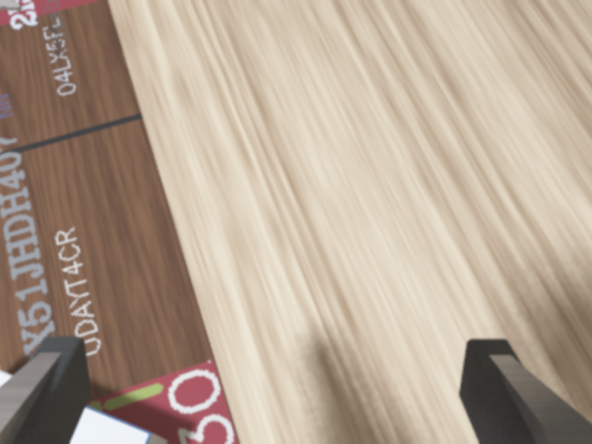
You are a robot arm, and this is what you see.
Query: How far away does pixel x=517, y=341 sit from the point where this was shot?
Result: 0.268 metres
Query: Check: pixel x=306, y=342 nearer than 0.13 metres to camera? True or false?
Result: false
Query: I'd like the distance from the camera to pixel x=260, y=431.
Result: 0.250 metres
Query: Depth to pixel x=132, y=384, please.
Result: 0.255 metres
